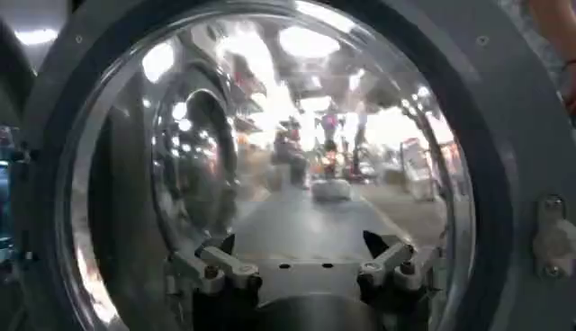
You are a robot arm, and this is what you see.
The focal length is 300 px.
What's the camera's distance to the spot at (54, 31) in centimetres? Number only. 39.7
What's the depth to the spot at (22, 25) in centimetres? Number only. 35.0
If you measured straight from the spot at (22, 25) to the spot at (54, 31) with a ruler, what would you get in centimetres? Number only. 4.9
